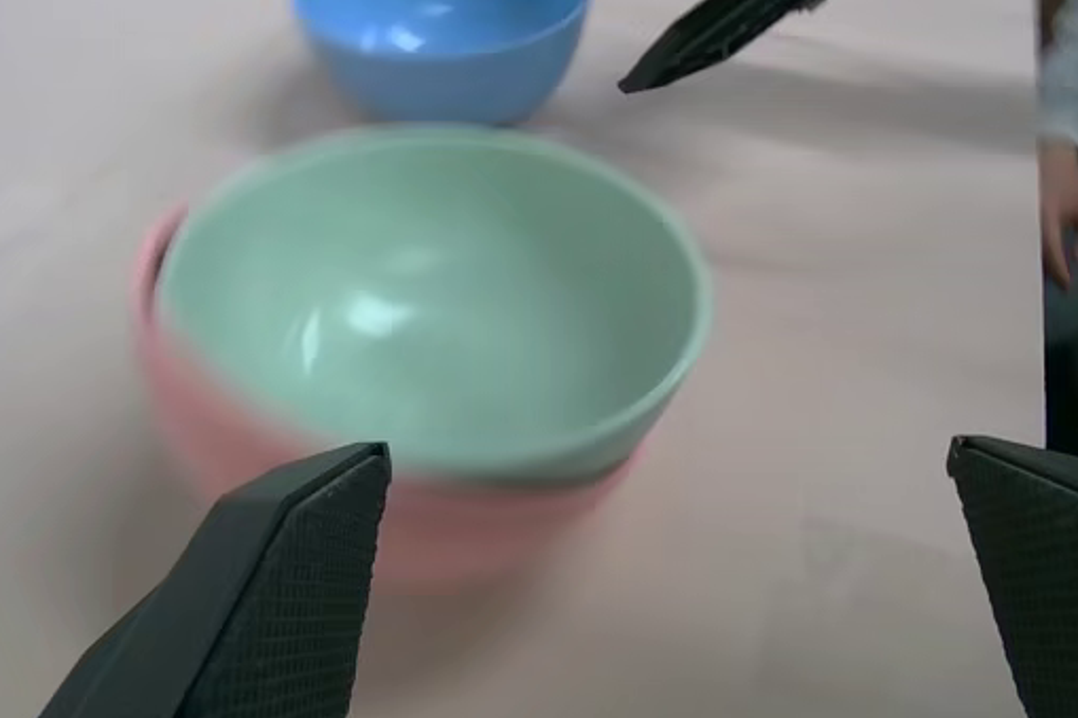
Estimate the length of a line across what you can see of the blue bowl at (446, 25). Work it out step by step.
True size ≈ 12.2 cm
Endpoints: (298, 21), (580, 30)
Apparent size = √((580 − 298)² + (30 − 21)²) = 282 px
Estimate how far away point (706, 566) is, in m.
0.24
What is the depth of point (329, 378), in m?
0.25
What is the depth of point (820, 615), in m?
0.23
